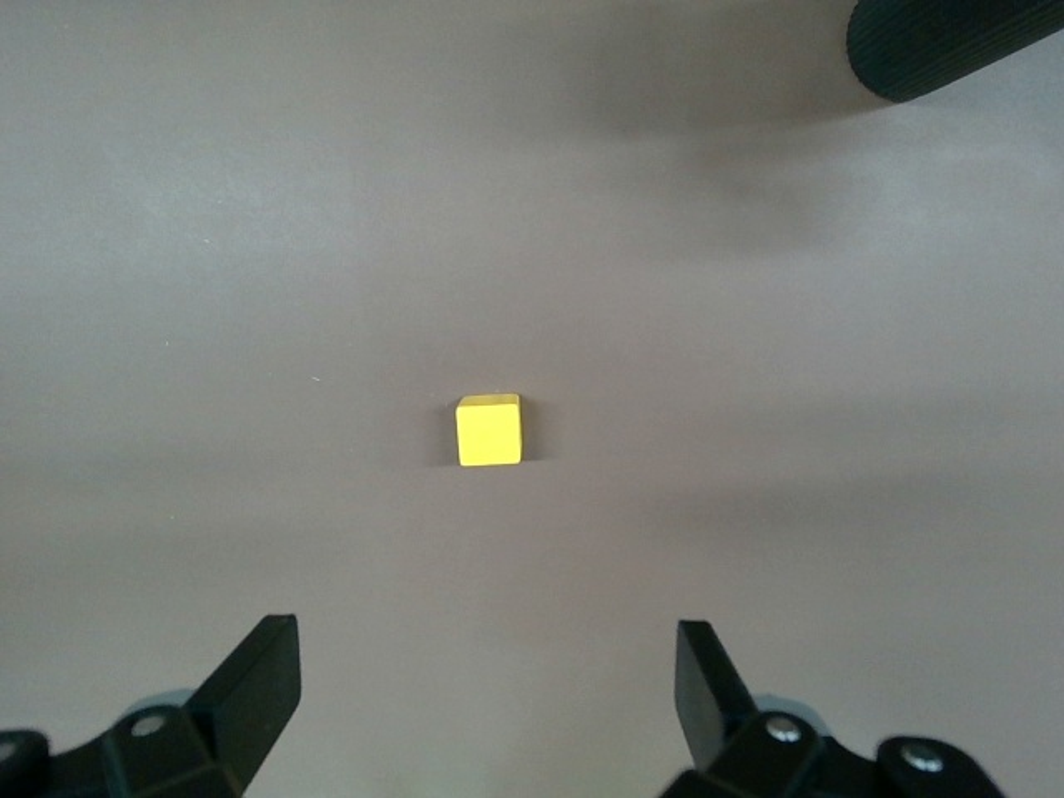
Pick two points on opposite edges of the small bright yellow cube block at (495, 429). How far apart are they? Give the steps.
True span ≈ 5.0 cm
Edges: (458, 431), (521, 428)
Apparent span = √((521 - 458)² + (431 - 428)²) = 63 px
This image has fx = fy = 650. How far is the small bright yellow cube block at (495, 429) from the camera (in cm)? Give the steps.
Distance from the camera = focal length × true span / apparent span = 650 × 5.0 / 63 = 51.6 cm
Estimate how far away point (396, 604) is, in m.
0.60
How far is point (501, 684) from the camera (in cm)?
61.5
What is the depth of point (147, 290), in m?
0.54
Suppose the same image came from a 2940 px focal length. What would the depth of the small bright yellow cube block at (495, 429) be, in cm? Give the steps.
Distance from the camera = focal length × true span / apparent span = 2940 × 5.0 / 63 = 233.3 cm
